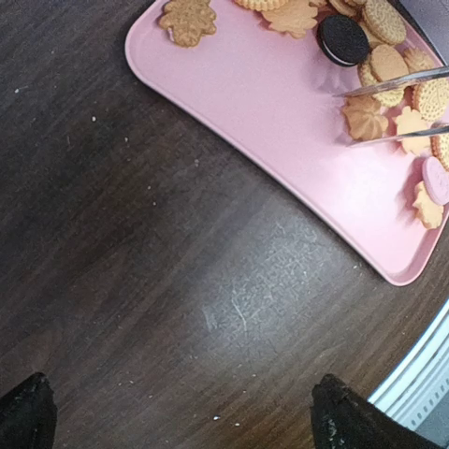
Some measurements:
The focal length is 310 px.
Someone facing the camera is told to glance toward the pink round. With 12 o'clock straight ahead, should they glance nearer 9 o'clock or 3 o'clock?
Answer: 9 o'clock.
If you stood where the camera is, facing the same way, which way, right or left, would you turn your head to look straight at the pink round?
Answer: Right.
